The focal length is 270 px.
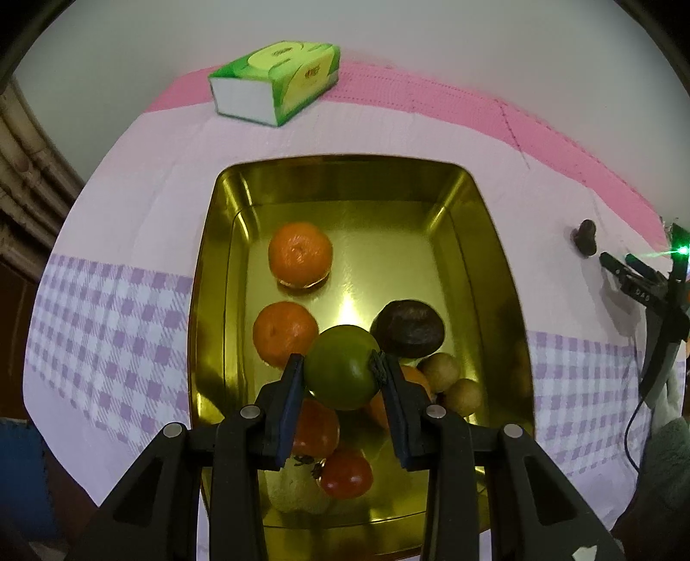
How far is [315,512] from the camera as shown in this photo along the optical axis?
0.125 meters

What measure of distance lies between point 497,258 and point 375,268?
3.26 inches

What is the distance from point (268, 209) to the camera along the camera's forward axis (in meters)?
0.192

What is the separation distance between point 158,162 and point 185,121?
0.260 ft

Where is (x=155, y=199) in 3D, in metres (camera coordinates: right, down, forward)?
(-0.179, -0.089, 0.194)

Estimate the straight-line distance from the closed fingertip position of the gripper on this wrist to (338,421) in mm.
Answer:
46

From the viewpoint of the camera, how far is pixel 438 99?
0.280m

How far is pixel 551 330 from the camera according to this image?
0.177m

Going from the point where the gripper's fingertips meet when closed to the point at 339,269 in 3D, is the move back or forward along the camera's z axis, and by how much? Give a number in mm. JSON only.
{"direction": "forward", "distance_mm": 49}

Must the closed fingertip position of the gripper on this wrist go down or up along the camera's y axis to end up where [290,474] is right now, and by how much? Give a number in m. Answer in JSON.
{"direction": "down", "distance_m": 0.076}

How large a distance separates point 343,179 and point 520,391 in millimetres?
179

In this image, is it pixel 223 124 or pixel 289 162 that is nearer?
pixel 289 162

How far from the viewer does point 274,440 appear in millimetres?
67

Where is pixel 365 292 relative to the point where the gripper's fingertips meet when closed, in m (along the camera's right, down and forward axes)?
(0.015, -0.035, 0.045)

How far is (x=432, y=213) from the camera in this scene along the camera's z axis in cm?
20.1

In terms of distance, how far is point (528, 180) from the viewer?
0.783 ft

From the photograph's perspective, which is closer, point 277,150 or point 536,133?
point 277,150

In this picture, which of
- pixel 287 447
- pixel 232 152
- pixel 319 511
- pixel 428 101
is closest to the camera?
pixel 287 447

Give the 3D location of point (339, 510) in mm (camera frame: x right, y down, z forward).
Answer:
(-3, 137, 127)

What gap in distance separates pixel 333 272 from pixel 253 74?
0.212 metres

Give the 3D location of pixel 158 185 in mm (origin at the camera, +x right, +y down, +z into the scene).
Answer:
(-183, -106, 200)

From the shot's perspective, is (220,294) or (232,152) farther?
(232,152)

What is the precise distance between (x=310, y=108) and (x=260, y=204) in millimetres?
158

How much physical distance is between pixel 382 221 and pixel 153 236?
192mm

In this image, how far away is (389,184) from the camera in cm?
18.2

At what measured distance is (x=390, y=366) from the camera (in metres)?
0.100

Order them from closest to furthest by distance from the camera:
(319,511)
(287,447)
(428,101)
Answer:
(287,447) → (319,511) → (428,101)
